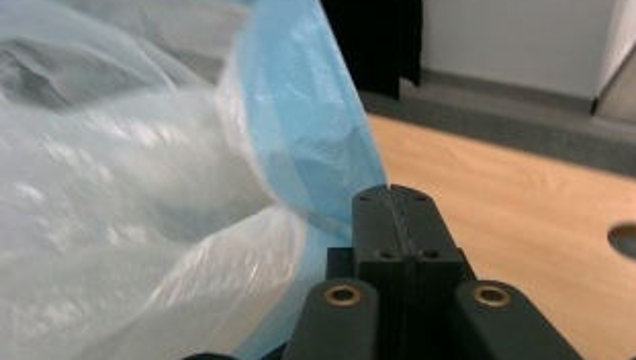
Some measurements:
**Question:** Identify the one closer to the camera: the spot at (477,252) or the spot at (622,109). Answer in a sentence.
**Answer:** Pretty sure it's the spot at (477,252).

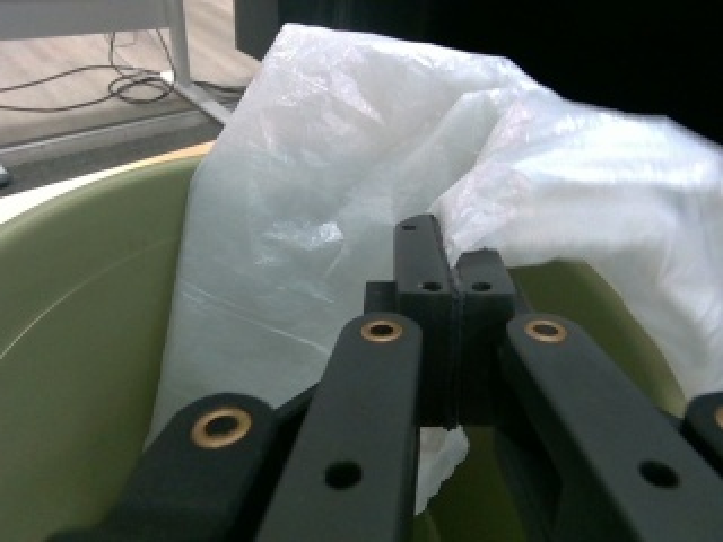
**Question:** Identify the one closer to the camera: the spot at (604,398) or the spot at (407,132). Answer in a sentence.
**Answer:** Pretty sure it's the spot at (604,398).

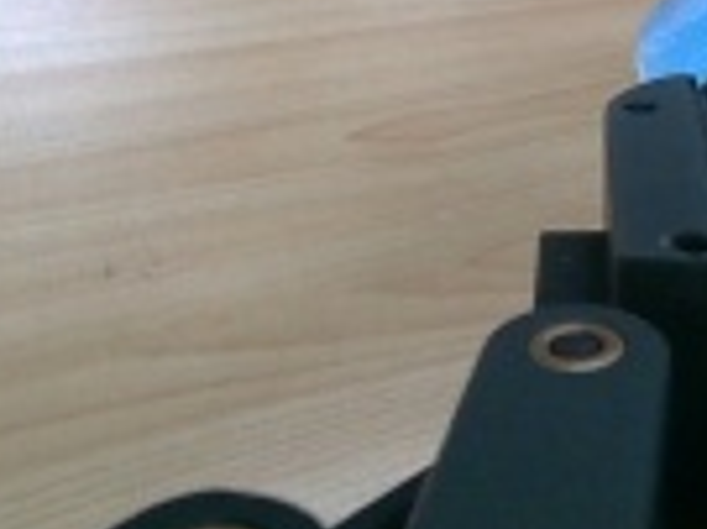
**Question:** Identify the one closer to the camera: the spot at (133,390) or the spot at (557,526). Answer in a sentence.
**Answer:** Pretty sure it's the spot at (557,526).

